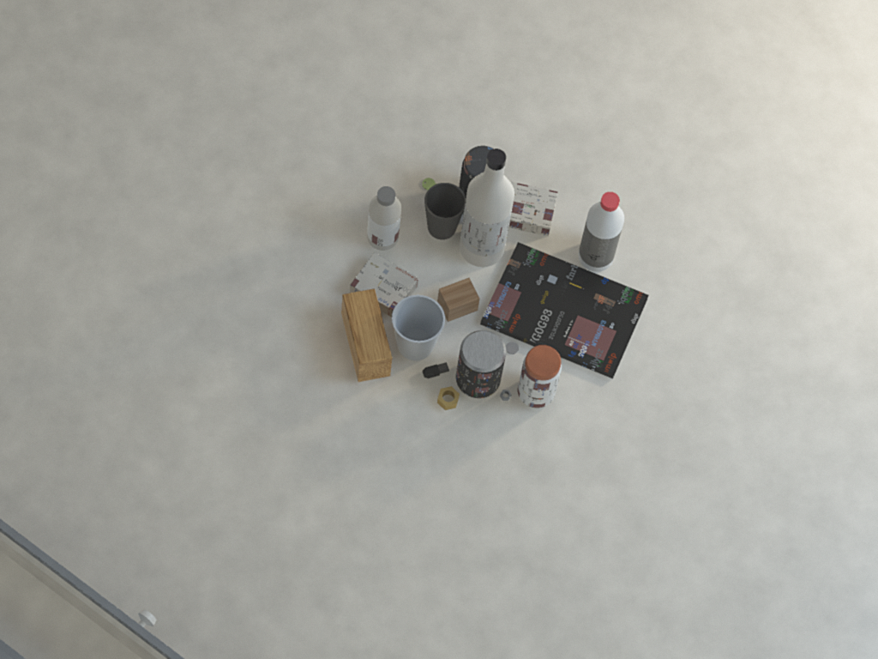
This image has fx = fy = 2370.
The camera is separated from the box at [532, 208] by 13 ft.
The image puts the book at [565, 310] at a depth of 13 ft.
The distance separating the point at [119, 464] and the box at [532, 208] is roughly 3 ft.
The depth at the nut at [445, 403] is 13 ft.
